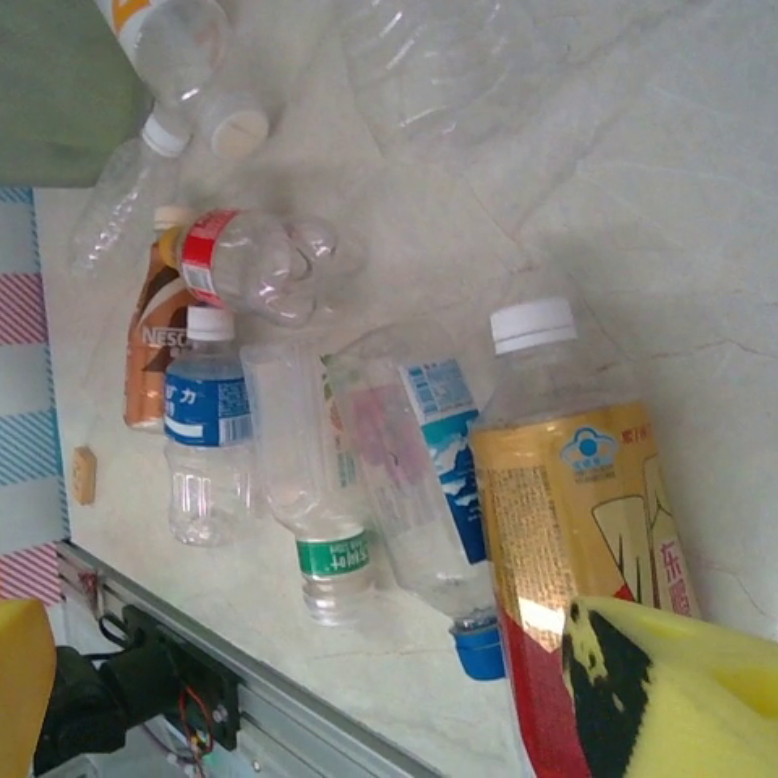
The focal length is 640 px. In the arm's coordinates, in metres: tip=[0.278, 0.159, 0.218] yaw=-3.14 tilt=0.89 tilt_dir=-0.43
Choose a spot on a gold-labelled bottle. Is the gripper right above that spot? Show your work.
Gold-labelled bottle: pixel (579, 535)
Spot straight below the gripper: (734, 436)
Offset right in the image ~ -0.027 m
Offset up in the image ~ -0.029 m
Image right, in the arm's axes = (cos(yaw), sin(yaw)) = (cos(-3.14), sin(-3.14)) = (-1.000, -0.002)
Image up, in the arm's axes = (-sin(yaw), cos(yaw)) = (0.002, -1.000)
Move = offset right * image right + offset up * image up = -0.027 * (-1.000, -0.002) + (-0.029) * (0.002, -1.000) = (0.027, 0.029) m
Target = tip + move = (0.278, 0.159) + (0.027, 0.029) = (0.305, 0.188) m
Distance to move = sqrt(0.027**2 + 0.029**2) = 0.040 m
Lined up (within 0.02 m)? 0.040 >= 0.02, so no
